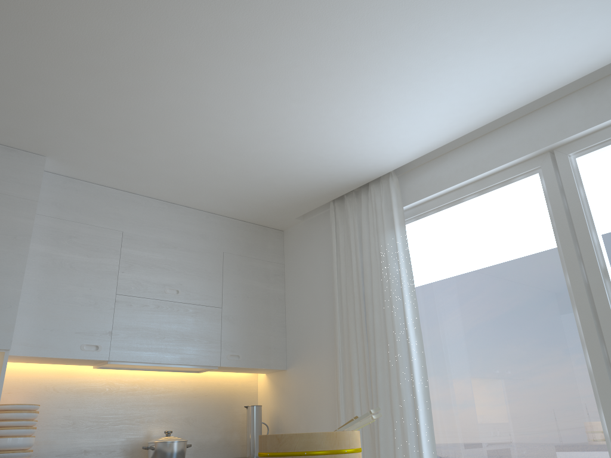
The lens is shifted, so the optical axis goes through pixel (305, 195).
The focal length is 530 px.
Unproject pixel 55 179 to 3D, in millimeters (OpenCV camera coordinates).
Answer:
(-1627, -103, 3433)

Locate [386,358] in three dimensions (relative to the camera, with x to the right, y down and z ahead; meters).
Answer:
(0.50, 1.01, 3.27)

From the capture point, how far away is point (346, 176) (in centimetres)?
366

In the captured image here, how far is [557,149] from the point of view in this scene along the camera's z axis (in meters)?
2.90

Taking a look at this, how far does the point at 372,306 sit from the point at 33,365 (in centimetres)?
219

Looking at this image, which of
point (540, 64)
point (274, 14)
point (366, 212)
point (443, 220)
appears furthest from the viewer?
point (366, 212)

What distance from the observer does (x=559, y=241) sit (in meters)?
2.76

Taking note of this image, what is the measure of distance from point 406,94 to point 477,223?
0.97 meters

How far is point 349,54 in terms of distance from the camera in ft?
8.16

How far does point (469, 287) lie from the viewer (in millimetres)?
3148

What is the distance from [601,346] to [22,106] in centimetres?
312

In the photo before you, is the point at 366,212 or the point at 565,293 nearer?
the point at 565,293

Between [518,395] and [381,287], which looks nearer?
[518,395]

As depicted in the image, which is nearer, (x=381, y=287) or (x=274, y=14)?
(x=274, y=14)

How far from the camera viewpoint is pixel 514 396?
2788mm

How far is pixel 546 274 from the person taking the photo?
281 cm

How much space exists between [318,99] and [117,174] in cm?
153

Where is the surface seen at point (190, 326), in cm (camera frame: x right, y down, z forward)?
(-80, 92, 370)

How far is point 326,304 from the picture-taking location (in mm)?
3937

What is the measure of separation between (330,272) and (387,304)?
71cm

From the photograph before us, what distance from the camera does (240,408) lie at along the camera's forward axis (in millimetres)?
4164

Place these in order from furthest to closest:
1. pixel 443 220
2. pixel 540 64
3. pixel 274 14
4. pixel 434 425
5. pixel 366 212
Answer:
pixel 366 212 > pixel 443 220 > pixel 434 425 > pixel 540 64 > pixel 274 14

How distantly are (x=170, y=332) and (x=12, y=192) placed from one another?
1.34 meters
